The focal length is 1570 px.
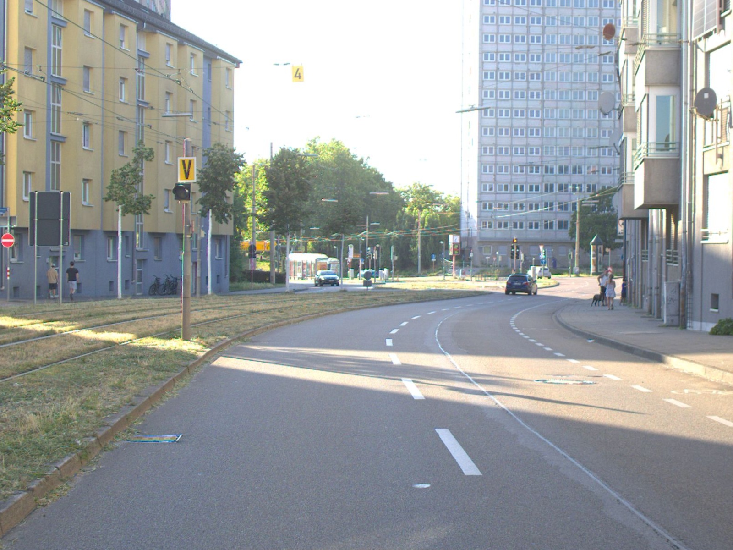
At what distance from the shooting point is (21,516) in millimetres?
8547

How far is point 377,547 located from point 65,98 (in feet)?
227

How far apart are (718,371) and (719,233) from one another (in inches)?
527

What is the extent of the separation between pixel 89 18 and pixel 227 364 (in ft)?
190

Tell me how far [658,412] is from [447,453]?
428cm

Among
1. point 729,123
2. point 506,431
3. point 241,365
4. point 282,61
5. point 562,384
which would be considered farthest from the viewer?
point 282,61

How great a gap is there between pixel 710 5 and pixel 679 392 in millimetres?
19236

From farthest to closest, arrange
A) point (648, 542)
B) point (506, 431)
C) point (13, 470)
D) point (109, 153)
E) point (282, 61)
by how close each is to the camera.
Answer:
point (109, 153) → point (282, 61) → point (506, 431) → point (13, 470) → point (648, 542)

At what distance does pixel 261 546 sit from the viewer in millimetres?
8196

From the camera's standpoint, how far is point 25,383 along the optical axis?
16.6m

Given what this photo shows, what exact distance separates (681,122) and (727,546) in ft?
115

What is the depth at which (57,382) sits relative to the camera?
16.6 m

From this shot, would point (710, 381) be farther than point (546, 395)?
Yes

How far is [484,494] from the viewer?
10087 millimetres

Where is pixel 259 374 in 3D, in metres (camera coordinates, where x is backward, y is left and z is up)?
(-19.84, 1.35, -1.25)

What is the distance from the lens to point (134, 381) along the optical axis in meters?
16.4

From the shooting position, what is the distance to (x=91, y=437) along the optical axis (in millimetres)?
11849

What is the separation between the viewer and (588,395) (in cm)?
1741

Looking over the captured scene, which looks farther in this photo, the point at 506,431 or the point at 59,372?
the point at 59,372

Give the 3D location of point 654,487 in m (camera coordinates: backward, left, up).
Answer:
(-10.39, -1.90, -1.39)

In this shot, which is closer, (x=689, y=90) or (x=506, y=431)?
(x=506, y=431)

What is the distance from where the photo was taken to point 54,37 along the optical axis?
2831 inches

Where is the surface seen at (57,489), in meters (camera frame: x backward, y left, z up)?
(-9.63, 1.90, -1.31)
